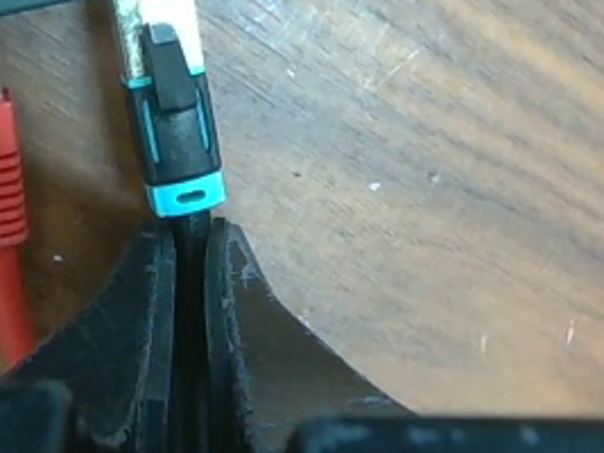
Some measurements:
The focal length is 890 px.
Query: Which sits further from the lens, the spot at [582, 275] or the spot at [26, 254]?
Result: The spot at [582, 275]
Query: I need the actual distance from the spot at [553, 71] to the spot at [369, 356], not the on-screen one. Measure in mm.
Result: Approximately 63 mm
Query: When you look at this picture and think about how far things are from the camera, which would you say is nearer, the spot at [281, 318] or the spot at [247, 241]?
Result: The spot at [281, 318]
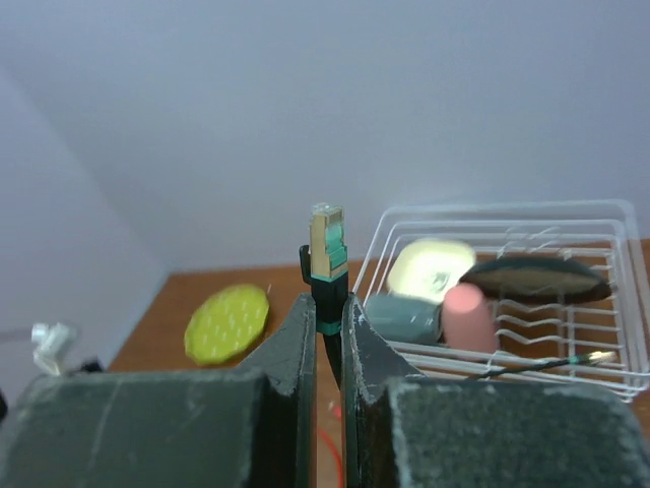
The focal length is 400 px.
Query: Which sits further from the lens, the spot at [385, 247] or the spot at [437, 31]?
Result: The spot at [385, 247]
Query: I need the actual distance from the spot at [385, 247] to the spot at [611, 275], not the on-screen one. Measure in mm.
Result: Approximately 390 mm
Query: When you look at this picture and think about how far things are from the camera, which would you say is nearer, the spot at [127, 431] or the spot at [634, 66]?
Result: The spot at [127, 431]
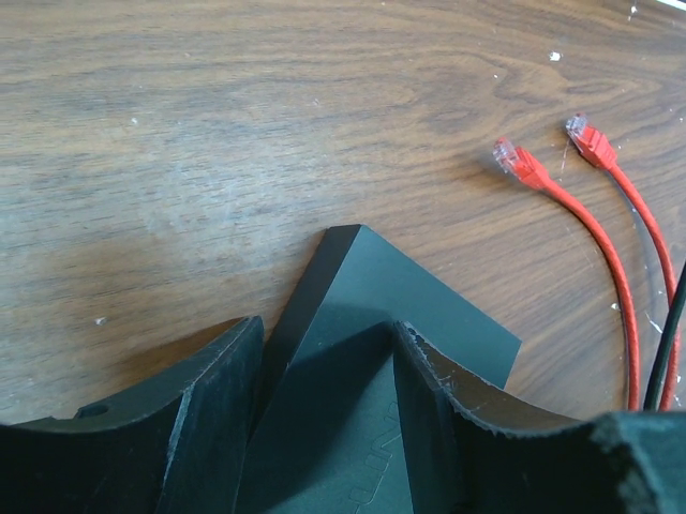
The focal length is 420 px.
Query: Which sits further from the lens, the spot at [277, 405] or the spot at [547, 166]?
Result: The spot at [547, 166]
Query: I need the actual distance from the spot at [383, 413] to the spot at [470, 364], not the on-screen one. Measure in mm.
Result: Approximately 45 mm
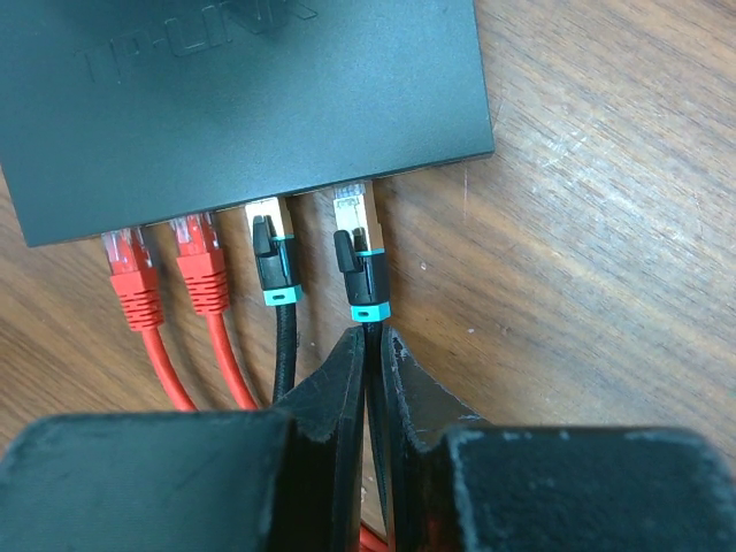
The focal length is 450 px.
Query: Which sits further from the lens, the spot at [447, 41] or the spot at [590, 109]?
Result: The spot at [590, 109]
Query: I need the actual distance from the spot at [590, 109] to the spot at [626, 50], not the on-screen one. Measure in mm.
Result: Approximately 18 mm
